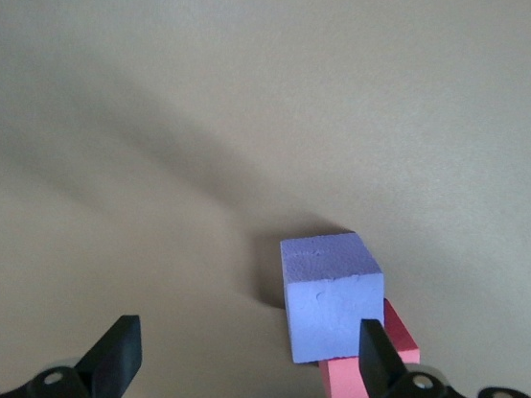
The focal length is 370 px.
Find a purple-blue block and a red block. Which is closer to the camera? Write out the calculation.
Purple-blue block: at (334, 279), depth: about 21.8 cm
Red block: at (344, 388), depth: about 24.2 cm
Comparison: 21.8 < 24.2
Closer to the camera: purple-blue block
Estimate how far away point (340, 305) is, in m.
0.22
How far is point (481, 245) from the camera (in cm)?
28.2
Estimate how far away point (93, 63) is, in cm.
22.9
